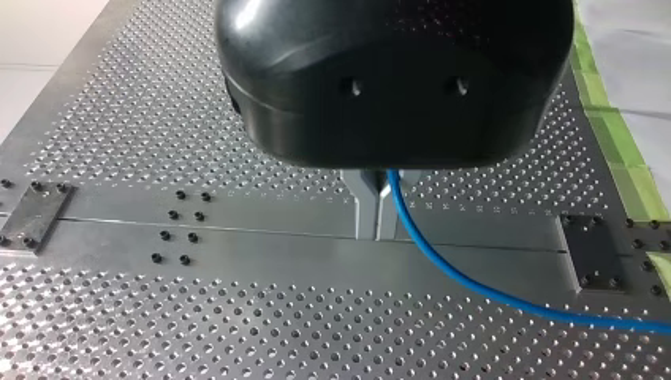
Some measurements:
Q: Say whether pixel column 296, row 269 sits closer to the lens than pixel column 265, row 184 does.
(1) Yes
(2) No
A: 1
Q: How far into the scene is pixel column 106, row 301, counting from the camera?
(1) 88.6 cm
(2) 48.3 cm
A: 2
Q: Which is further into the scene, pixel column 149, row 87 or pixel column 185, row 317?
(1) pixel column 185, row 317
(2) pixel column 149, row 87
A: 2
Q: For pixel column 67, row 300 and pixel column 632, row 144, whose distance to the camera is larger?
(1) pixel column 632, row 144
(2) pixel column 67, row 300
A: 1
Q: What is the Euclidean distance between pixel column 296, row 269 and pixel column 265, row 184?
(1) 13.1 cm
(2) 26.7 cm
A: 1
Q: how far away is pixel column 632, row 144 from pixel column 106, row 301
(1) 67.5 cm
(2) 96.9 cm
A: 1
